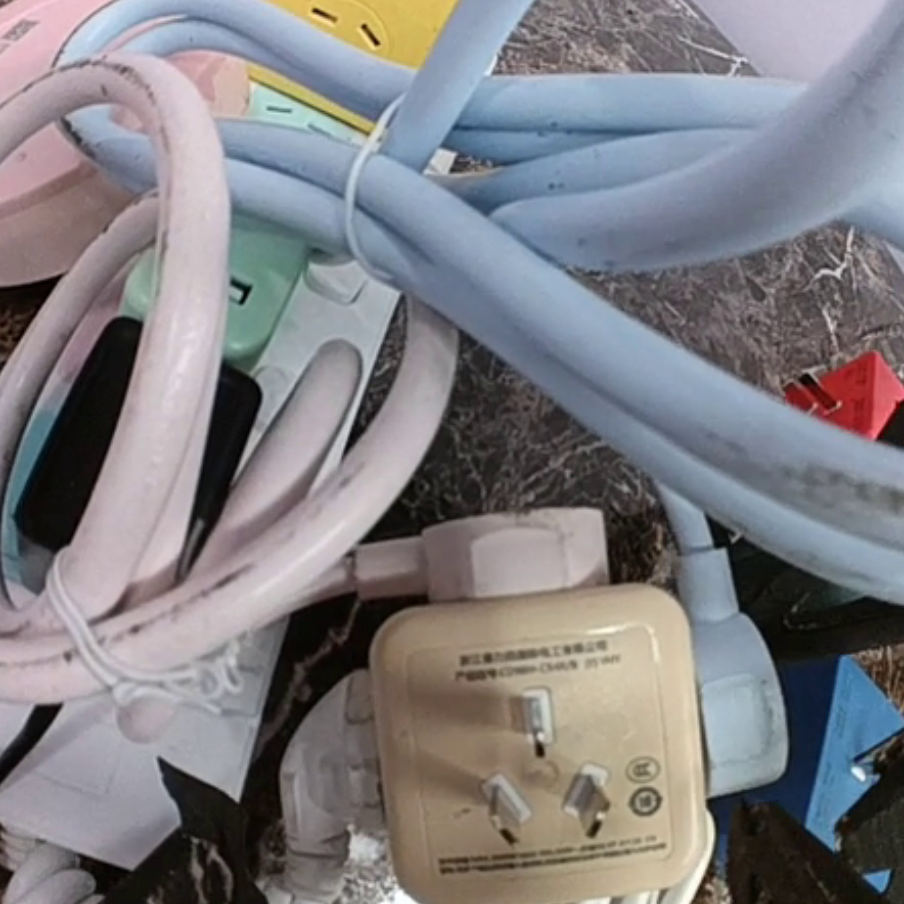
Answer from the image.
<question>Toward which side of the frame must the white power strip at (86, 792) be moved to get to the cream cube socket at (536, 718)? Say left or right.</question>
<answer>right</answer>
<question>Would moving the gripper ahead by 60mm carry its fingertips past the cream cube socket at (536, 718)?</question>
<answer>yes</answer>
